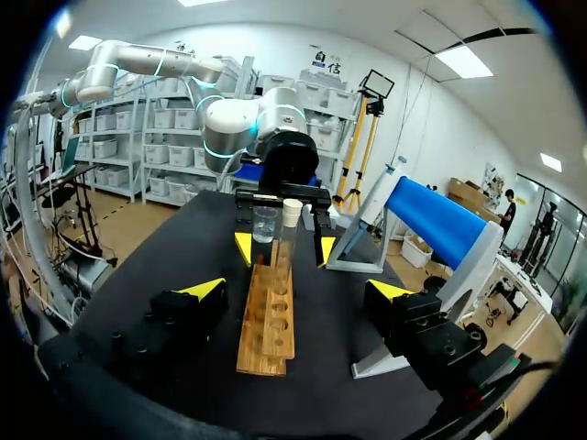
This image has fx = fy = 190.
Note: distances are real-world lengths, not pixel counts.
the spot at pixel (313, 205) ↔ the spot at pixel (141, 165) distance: 2.5 m.
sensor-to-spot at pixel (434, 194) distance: 0.2 m.
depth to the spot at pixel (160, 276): 0.3 m.
